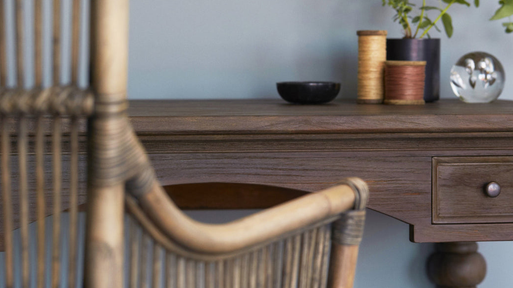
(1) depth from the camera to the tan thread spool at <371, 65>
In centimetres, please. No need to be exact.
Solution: 191 cm.
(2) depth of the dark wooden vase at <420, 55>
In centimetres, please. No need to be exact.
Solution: 192 cm.
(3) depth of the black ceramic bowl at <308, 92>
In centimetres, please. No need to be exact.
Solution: 181 cm.
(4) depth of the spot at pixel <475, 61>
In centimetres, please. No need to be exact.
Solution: 191 cm.
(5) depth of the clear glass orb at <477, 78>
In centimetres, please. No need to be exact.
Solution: 190 cm.
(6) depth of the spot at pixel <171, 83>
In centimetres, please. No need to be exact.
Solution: 204 cm.
